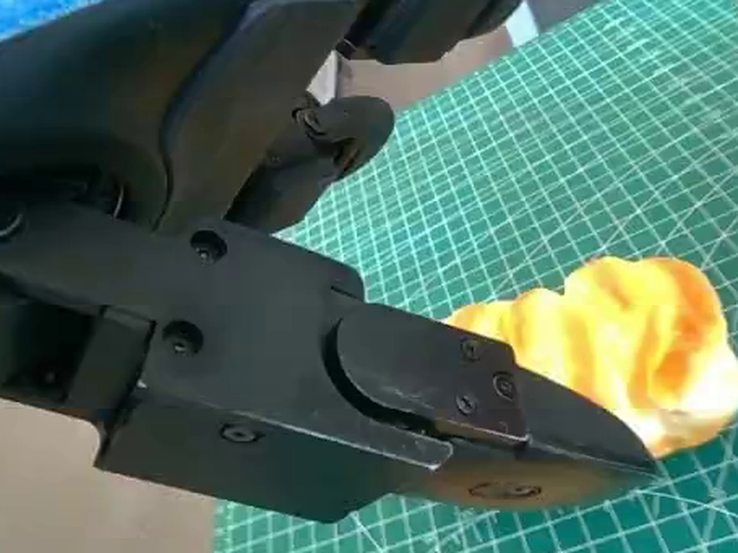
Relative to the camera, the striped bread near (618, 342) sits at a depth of 19.1 cm.
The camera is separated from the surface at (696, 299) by 18.7 cm.
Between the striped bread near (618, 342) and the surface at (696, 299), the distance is 2.5 cm.
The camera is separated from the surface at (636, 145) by 28.8 cm.
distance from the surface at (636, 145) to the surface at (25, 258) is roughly 28.1 cm
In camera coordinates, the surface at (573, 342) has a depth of 19.5 cm.
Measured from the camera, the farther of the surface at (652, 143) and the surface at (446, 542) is the surface at (652, 143).
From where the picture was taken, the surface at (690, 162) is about 26.8 cm away.
